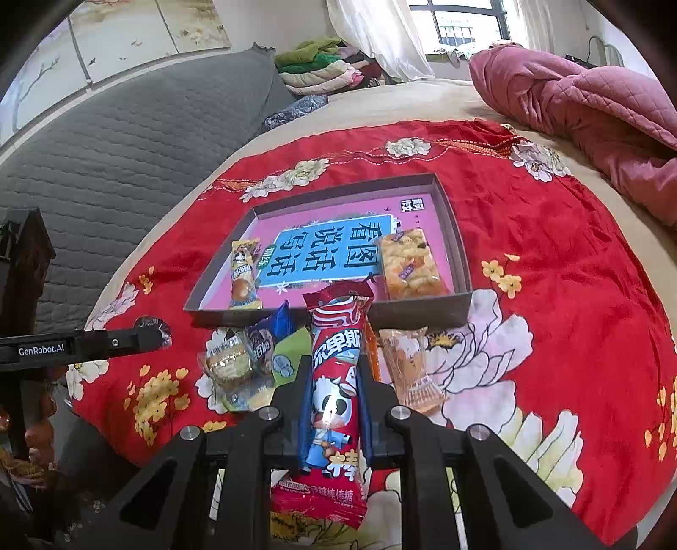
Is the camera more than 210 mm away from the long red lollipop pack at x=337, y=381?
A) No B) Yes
A
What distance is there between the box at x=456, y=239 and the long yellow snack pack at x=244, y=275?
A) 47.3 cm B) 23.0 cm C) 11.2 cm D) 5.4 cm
B
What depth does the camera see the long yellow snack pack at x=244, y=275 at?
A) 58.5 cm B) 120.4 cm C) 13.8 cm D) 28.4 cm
D
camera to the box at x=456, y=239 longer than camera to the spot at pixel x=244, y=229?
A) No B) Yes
A
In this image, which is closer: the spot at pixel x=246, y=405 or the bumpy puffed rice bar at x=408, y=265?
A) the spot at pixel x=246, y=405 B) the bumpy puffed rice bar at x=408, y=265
A
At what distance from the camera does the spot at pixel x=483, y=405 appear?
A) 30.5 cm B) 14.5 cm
B
